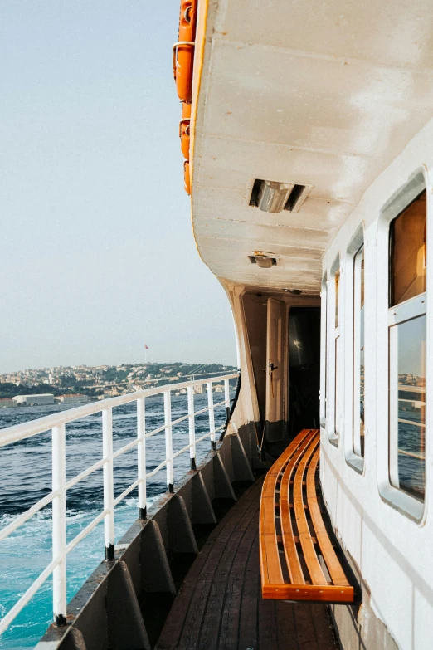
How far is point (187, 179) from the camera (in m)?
2.979
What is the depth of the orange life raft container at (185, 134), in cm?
252.0
